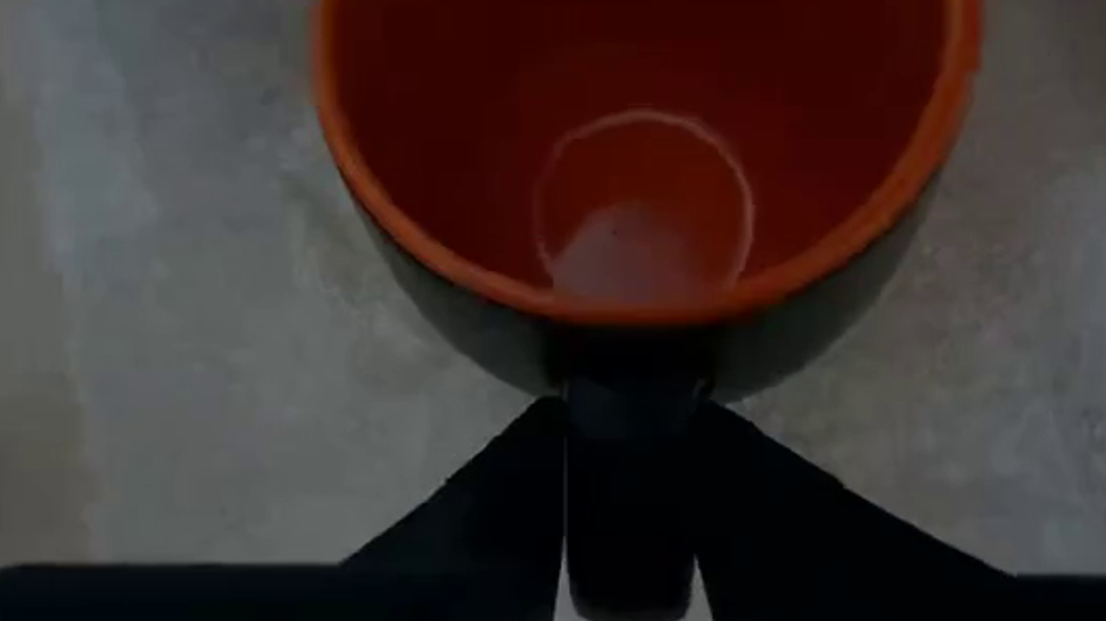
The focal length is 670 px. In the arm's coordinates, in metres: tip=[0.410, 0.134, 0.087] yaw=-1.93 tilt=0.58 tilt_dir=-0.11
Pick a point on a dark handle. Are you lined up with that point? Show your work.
Dark handle: at (630, 487)
Spot straight below the gripper: (620, 429)
Error right in the image ≈ 0.003 m
Error up in the image ≈ -0.008 m
Image right, in the arm's axes = (cos(yaw), sin(yaw)) = (cos(-1.93), sin(-1.93)) = (-0.352, -0.936)
Image up, in the arm's axes = (-sin(yaw), cos(yaw)) = (0.936, -0.352)
Move = error right × image right + error up × image up = 0.003 × (-0.352, -0.936) + (-0.008) × (0.936, -0.352) = (-0.009, 0.000) m
Goal = tip + move = (0.410, 0.134) + (-0.009, 0.000) = (0.401, 0.134) m
Distance to move = √((-0.009)² + 0.000²) = 0.009 m
Lined up (within 0.02 m)? 0.009 < 0.02, so yes
